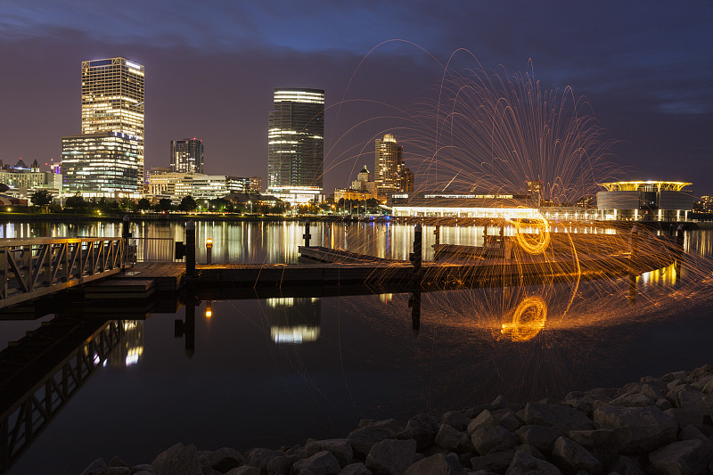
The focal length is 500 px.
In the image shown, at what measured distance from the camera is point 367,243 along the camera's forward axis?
49.2 meters

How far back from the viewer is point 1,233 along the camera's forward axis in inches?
2093

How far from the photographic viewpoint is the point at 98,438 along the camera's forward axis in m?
6.80

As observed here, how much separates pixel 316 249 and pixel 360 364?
69.0 ft

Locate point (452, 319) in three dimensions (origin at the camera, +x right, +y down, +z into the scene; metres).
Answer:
(2.86, 2.45, 14.82)

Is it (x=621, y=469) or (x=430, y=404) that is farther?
(x=430, y=404)

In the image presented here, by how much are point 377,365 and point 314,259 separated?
2116cm

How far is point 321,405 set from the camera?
26.2 ft

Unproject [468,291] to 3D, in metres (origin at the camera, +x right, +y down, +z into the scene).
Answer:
(4.51, 2.19, 20.03)

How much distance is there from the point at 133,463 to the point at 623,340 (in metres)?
11.1

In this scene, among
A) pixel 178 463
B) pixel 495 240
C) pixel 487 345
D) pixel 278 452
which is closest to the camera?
pixel 178 463

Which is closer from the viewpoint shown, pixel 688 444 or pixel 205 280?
pixel 688 444

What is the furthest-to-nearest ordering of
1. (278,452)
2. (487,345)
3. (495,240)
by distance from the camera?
1. (495,240)
2. (487,345)
3. (278,452)

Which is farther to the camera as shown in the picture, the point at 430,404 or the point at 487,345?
the point at 487,345

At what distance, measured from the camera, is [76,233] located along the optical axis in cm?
5869

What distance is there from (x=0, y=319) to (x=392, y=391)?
11.4m

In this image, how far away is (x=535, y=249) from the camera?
1470 inches

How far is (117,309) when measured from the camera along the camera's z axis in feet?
49.9

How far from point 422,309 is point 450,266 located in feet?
22.7

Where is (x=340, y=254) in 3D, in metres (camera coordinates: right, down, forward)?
(-0.91, 0.94, 27.48)

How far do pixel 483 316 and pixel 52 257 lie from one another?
39.2 feet

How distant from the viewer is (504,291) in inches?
797

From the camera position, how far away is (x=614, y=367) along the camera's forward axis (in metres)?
10.1
